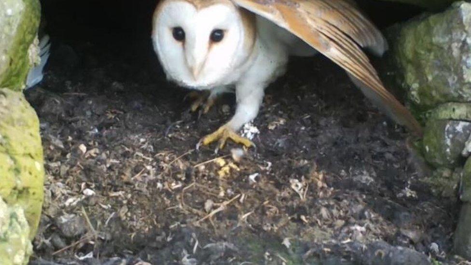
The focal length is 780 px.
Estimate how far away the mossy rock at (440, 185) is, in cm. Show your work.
Edges: (420, 180), (460, 180)
Actual span ≈ 12.9 cm
Span in the image = 460 - 420 = 40 px
Depth = focal length * actual span / span in the image = 780 * 12.9 / 40 = 251.6 cm
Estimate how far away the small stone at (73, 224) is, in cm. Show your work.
Edges: (56, 225), (86, 225)
Actual span ≈ 8.3 cm
Span in the image = 86 - 56 = 30 px
Depth = focal length * actual span / span in the image = 780 * 8.3 / 30 = 215.8 cm
